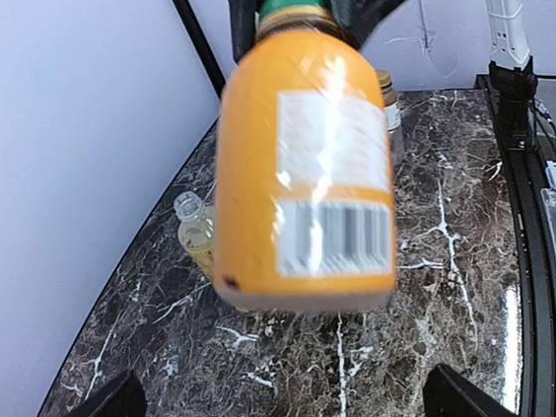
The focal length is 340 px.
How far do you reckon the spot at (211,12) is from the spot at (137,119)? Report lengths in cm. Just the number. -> 38.4
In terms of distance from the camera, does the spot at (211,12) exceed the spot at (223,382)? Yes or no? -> yes
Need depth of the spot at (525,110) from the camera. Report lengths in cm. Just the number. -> 49.4
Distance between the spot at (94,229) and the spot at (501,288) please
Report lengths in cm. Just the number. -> 71.4
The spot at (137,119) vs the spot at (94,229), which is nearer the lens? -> spot at (94,229)
